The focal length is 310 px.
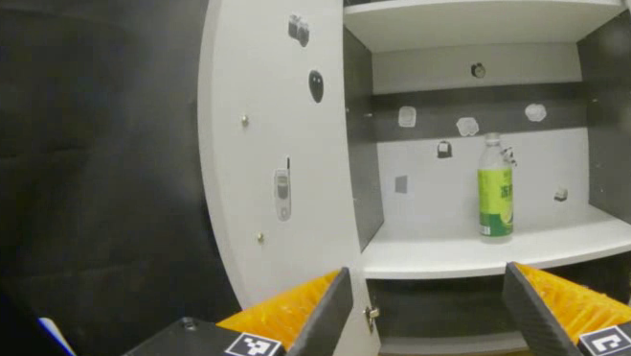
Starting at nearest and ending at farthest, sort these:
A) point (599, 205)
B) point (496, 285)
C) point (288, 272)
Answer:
point (288, 272) → point (599, 205) → point (496, 285)

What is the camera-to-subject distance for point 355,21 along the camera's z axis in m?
0.44

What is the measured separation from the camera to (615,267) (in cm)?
35.2

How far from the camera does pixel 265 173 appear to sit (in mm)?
246

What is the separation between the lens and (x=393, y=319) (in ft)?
1.86

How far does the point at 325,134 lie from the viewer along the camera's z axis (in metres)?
0.35

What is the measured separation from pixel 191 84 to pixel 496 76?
91.1 centimetres

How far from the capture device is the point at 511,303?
0.386 feet

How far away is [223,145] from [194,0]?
40.68 inches

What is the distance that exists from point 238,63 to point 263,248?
0.15 metres

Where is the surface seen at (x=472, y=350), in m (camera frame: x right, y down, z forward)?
(0.225, 0.352, 0.403)

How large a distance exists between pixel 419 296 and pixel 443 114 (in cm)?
47.7

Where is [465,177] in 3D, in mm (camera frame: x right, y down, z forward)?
(327, 3, 615)

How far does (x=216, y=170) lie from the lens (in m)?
0.20

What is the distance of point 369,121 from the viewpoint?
0.61m

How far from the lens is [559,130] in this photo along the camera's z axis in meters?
0.51

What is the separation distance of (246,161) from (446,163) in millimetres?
526

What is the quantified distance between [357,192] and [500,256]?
26.3cm

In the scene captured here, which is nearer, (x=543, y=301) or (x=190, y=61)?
(x=543, y=301)

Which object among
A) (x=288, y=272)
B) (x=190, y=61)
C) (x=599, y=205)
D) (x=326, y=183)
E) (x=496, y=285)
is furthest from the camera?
(x=190, y=61)

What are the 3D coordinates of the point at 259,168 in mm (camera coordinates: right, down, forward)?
(-45, -7, 238)

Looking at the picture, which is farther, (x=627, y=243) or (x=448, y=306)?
(x=448, y=306)
